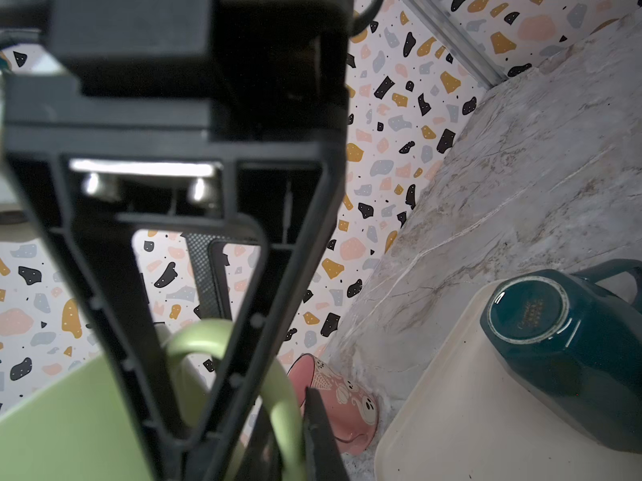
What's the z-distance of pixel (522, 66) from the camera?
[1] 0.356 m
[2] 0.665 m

2

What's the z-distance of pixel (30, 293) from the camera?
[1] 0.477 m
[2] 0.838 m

1

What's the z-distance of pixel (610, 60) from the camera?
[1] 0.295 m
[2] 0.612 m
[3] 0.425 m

3

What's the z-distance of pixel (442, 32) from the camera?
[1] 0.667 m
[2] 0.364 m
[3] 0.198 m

1

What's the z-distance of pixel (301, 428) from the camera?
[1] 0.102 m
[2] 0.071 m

2

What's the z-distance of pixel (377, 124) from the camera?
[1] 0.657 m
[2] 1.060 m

1

